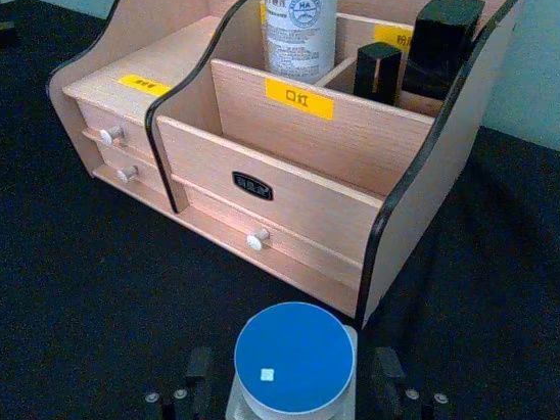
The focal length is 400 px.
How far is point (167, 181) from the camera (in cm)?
29.1
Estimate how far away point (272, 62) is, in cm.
26.4
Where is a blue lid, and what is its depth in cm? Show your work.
Pixel: (293, 357)
Opposite edges: (235, 357), (354, 357)
Span in the image = 354 - 235 = 119 px
True span ≈ 5.2 cm
Distance = focal length * true span / span in the image = 400 * 5.2 / 119 = 17.5 cm
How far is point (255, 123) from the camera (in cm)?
28.7
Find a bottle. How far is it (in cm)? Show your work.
Pixel: (300, 12)
Opposite edges: (267, 35), (335, 35)
Span in the image = 335 - 267 = 68 px
True span ≈ 4.3 cm
Distance = focal length * true span / span in the image = 400 * 4.3 / 68 = 25.3 cm
